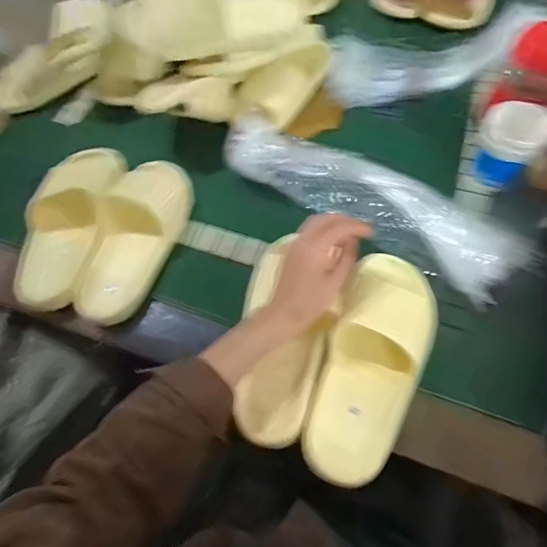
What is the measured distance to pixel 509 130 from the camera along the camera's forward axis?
0.49m

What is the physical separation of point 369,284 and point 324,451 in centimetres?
18.6

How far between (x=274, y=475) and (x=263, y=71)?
603mm

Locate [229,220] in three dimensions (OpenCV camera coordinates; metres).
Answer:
(-0.064, -0.077, 0.550)

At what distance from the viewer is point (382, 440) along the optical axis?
1.260 feet

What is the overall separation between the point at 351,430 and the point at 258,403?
0.10 m

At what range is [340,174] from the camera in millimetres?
548

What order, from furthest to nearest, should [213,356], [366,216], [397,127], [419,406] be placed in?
[397,127] → [366,216] → [419,406] → [213,356]

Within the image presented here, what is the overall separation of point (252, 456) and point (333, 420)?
15.3cm

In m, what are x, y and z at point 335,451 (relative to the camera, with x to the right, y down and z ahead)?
(0.062, 0.180, 0.386)

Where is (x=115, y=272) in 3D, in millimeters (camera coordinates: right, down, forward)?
(-200, -1, 482)

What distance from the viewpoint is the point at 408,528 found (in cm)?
46.5

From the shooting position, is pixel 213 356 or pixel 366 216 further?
pixel 366 216

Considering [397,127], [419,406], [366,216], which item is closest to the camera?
[419,406]

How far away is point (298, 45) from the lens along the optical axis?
0.64 m

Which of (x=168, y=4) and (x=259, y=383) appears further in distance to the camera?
(x=168, y=4)

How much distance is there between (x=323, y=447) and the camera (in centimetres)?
38.8

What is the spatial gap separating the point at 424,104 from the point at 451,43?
0.22 m

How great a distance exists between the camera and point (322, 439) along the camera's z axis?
39.1 centimetres

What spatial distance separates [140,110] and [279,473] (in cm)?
54.1

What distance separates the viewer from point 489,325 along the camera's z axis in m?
0.46

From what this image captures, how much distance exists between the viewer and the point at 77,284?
48.7cm
